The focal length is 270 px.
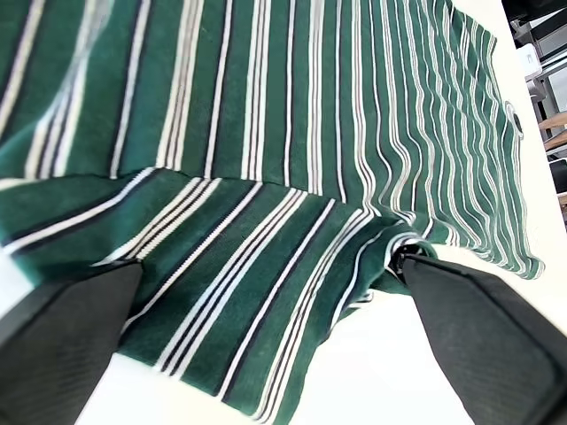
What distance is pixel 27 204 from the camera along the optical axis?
3.03 inches

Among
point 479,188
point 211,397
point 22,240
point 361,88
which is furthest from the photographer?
point 479,188

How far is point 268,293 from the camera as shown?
121 mm

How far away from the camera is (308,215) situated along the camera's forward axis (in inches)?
5.48

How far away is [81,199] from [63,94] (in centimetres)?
4.0

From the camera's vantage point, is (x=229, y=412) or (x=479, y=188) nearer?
(x=229, y=412)

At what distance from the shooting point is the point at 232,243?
0.397 feet

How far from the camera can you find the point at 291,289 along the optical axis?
12.5 cm

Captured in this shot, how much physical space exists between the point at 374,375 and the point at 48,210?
17.6 centimetres

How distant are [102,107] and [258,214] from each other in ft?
0.25

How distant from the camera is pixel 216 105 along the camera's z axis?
13.0 centimetres

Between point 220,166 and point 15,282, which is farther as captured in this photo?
point 220,166

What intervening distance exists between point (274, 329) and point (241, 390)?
26 mm

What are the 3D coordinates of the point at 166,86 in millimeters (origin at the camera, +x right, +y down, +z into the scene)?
(-50, -65, 120)

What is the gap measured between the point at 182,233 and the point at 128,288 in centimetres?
3.5

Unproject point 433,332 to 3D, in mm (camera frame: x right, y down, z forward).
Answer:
(45, 29, 79)

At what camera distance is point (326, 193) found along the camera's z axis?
159 mm

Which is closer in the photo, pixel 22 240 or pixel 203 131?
pixel 22 240

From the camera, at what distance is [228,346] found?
108 millimetres

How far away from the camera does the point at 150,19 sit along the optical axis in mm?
118

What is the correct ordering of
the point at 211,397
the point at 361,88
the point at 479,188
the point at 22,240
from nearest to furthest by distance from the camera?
the point at 22,240 → the point at 211,397 → the point at 361,88 → the point at 479,188

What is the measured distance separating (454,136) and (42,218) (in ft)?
0.99

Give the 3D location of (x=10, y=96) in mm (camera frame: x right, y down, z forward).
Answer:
(-80, -41, 78)
